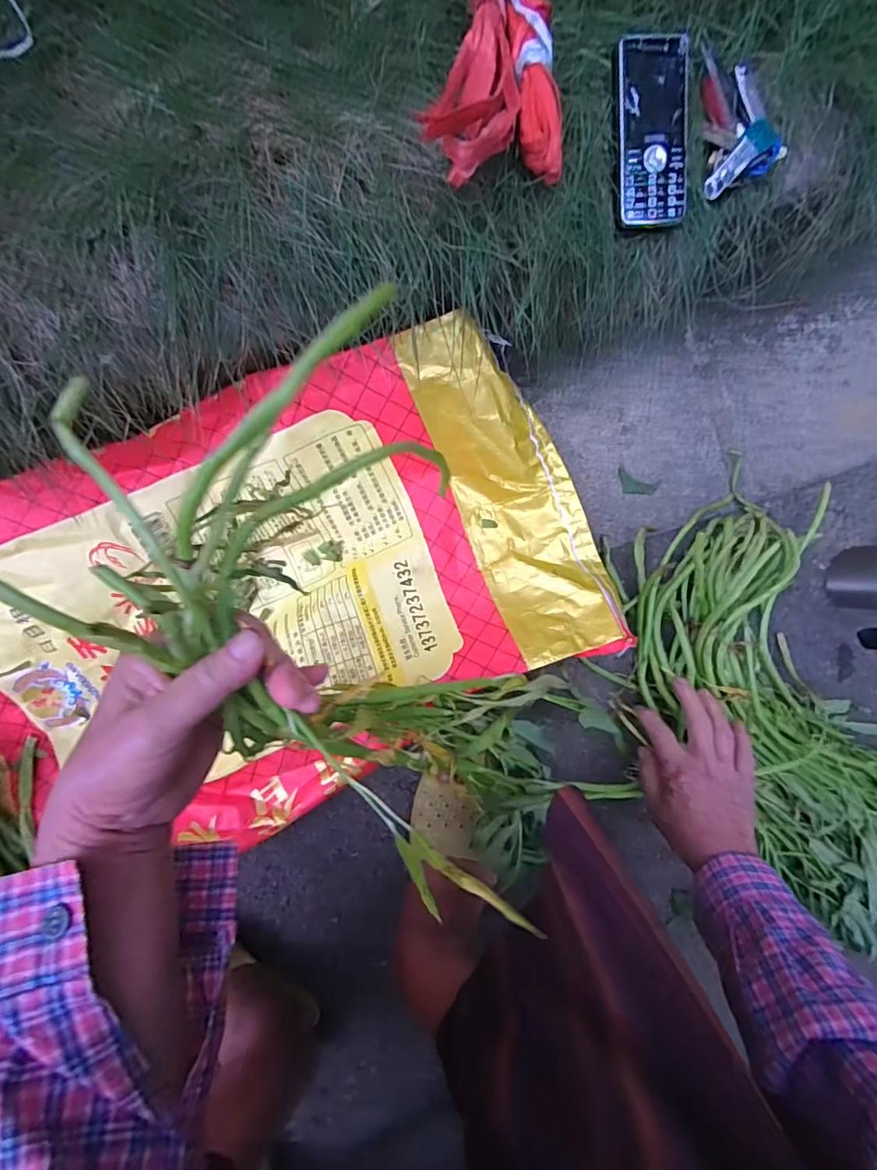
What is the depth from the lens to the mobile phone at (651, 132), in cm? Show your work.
Edges: (651, 34), (651, 229)
Physical span across the view ≈ 15.0 cm
Span in the image = 229 − 34 = 195 px
Focal length ≈ 500 px
Depth = focal length × physical span / span in the image = 500 × 15.0 / 195 = 38.5 cm
